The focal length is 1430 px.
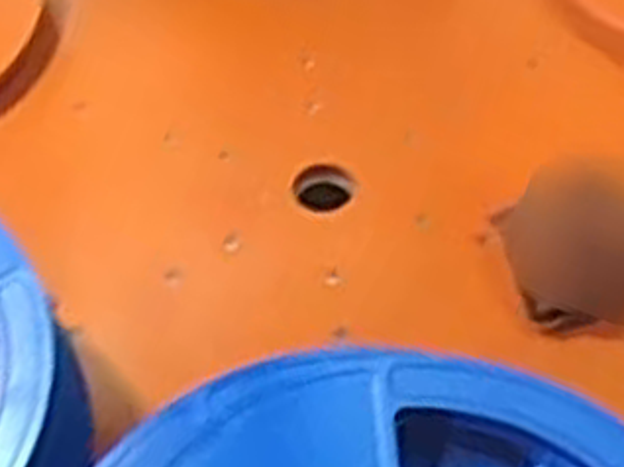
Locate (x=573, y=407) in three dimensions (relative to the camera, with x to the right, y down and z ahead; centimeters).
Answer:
(13.1, 8.7, 71.4)

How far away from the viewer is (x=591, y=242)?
0.935 meters

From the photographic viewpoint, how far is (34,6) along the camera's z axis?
1.107 m

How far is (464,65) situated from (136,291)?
289 millimetres

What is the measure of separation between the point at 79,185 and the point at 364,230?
203 millimetres

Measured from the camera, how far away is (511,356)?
921 millimetres

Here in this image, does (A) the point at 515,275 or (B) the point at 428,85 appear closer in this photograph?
(A) the point at 515,275

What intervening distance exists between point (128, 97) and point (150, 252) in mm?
140

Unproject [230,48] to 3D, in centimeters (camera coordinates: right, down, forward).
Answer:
(-6.2, -14.0, 108.0)

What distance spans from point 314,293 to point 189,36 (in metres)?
0.255

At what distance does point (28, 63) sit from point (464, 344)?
400mm

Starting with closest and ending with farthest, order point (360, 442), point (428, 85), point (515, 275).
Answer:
point (360, 442)
point (515, 275)
point (428, 85)

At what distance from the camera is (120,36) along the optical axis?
1100 mm

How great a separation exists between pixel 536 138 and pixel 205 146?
238 mm

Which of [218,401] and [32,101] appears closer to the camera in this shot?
[218,401]

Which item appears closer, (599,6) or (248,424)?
(248,424)

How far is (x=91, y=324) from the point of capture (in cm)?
94.4

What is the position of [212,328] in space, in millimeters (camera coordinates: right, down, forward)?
(-64, 61, 940)

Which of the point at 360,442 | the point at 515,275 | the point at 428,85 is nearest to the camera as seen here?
the point at 360,442

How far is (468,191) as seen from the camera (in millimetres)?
983

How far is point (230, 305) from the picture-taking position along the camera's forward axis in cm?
95.3

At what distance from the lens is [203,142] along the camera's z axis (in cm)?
103.7

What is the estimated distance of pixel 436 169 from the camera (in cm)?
99.7
